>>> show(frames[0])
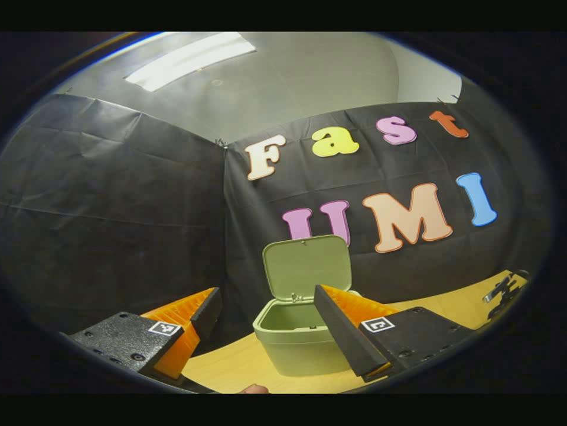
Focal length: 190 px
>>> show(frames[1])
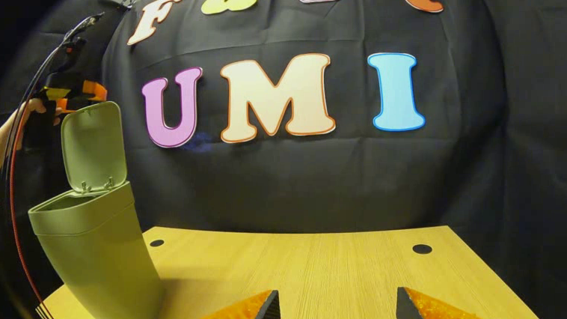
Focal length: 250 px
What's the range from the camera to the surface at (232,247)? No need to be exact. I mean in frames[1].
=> 0.64 m.
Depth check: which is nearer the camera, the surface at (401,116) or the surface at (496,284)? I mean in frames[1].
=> The surface at (496,284).
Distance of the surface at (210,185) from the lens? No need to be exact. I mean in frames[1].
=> 0.79 m.
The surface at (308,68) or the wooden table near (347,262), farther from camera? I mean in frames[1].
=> The surface at (308,68).
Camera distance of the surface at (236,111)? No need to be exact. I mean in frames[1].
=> 0.74 m.
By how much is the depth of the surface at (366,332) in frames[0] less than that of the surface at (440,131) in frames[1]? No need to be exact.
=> 0.56 m.
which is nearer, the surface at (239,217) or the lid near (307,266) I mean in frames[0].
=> The lid near (307,266).
